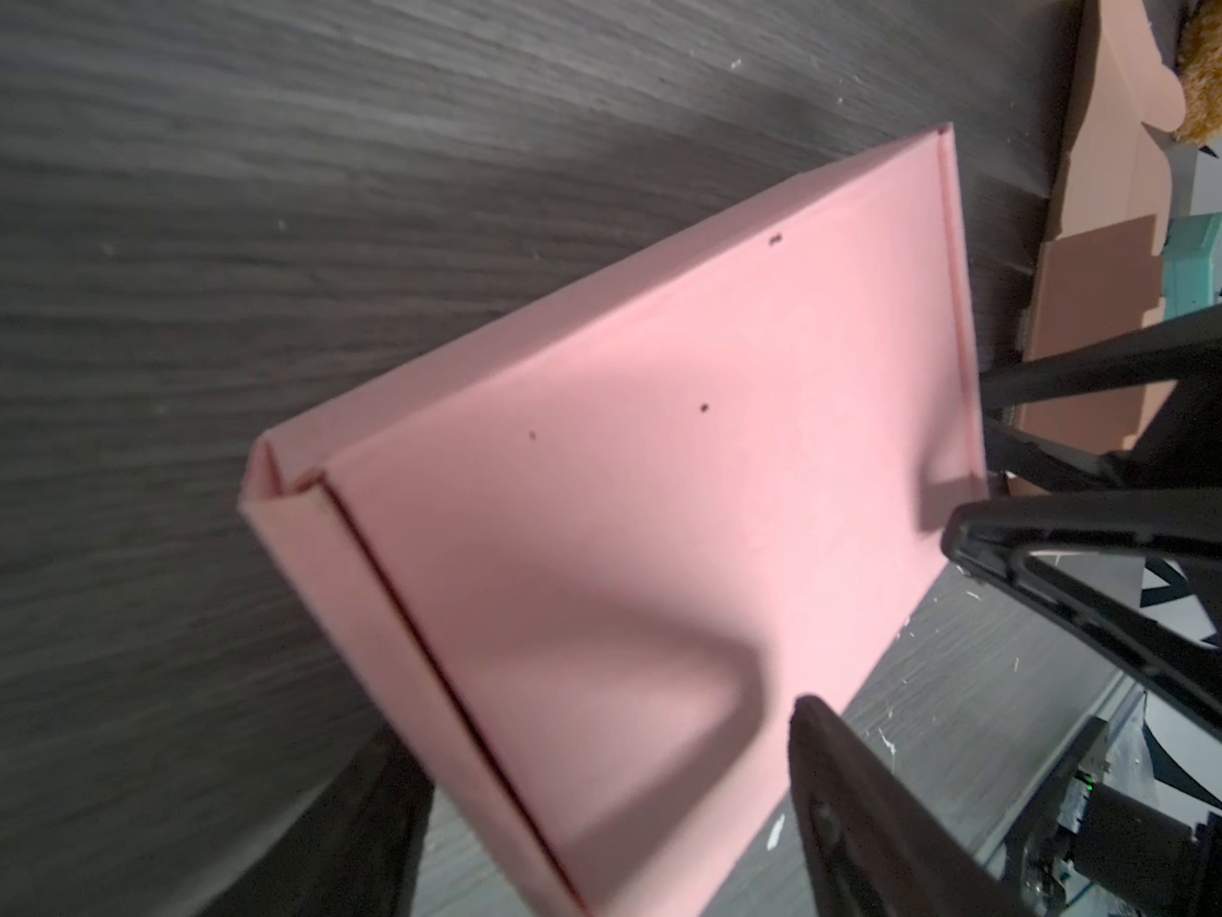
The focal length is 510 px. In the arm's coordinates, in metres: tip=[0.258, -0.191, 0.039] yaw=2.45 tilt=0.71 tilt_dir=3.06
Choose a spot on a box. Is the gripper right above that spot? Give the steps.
Box: at (649, 476)
Going straight down, the gripper lands at: (603, 734)
Offset right in the picture ~ -0.002 m
Offset up in the picture ~ 0.046 m
Picture right, in the arm's axes = (cos(yaw), sin(yaw)) = (cos(2.45), sin(2.45)) = (-0.770, 0.638)
Picture up, in the arm's axes = (-sin(yaw), cos(yaw)) = (-0.638, -0.770)
Move = offset right * picture right + offset up * picture up = -0.002 * (-0.770, 0.638) + 0.046 * (-0.638, -0.770) = (-0.028, -0.037) m
Goal = tip + move = (0.258, -0.191) + (-0.028, -0.037) = (0.230, -0.228) m
Length of the move = sqrt((-0.028)**2 + (-0.037)**2) = 0.046 m
Lined up (within 0.02 m)? 0.046 >= 0.02, so no
